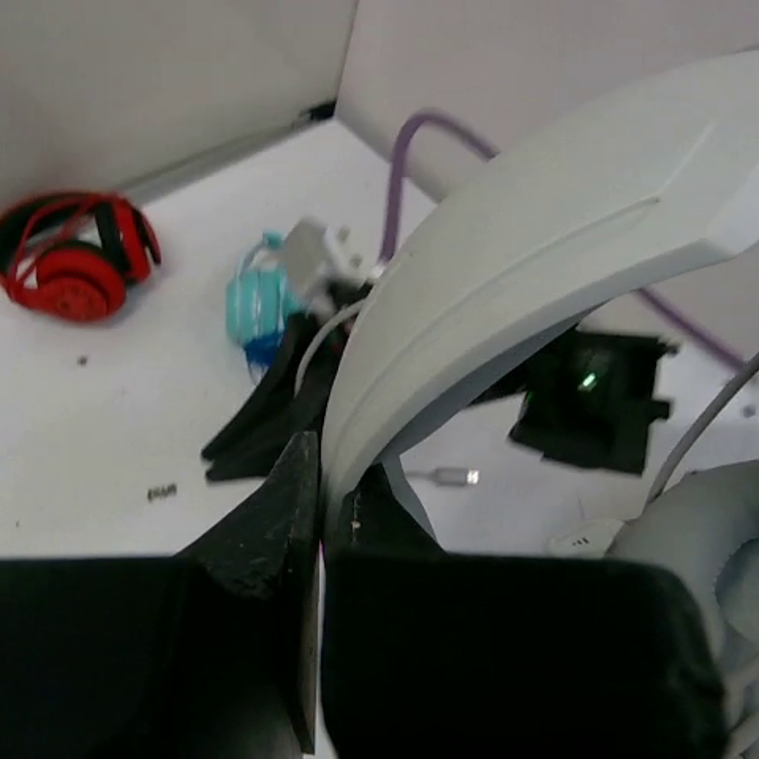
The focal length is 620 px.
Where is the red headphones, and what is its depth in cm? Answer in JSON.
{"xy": [64, 275], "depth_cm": 60.4}
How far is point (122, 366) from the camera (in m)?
0.650
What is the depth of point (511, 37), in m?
0.705
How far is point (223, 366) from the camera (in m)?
0.680
